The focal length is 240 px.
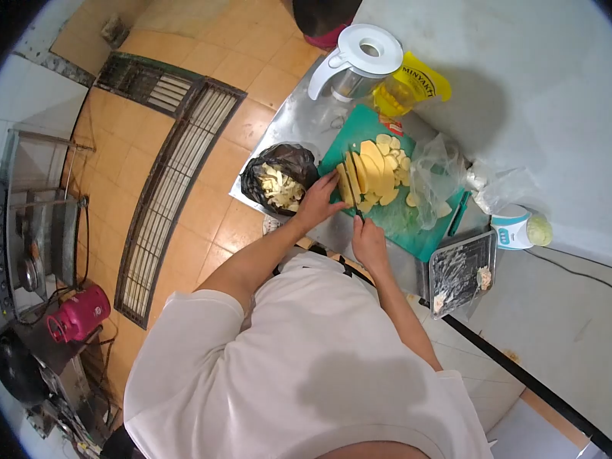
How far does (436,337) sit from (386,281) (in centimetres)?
184.7

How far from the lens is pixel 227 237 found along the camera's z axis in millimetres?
1451

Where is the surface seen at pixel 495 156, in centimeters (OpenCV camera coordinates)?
(55.9, -22.8, 50.9)

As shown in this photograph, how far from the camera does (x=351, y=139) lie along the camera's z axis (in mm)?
606

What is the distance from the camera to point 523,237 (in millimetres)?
564

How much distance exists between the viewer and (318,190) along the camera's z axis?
55.7 centimetres

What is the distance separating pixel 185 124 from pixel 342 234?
1.324 metres

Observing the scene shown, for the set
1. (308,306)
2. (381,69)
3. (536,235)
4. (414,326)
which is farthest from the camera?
(536,235)

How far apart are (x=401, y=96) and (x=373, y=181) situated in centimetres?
25.5

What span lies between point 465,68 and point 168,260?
1.714 m

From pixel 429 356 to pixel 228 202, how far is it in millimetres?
1329

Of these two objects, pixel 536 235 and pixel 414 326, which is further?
pixel 536 235

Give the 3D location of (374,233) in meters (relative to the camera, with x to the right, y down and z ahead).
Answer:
(0.151, 0.009, 0.509)

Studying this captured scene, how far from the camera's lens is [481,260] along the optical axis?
72.3 cm

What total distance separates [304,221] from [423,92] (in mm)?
421

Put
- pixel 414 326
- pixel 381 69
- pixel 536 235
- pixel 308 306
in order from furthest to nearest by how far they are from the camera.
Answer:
pixel 536 235, pixel 414 326, pixel 381 69, pixel 308 306

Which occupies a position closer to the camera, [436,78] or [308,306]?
[308,306]

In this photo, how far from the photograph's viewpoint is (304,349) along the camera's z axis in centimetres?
20.8

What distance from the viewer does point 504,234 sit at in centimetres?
64.5

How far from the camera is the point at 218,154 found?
52.74 inches

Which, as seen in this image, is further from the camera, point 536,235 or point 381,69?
point 536,235

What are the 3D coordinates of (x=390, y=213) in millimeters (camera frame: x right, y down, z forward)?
(240, -47, 645)

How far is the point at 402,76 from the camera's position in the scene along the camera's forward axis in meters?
0.433
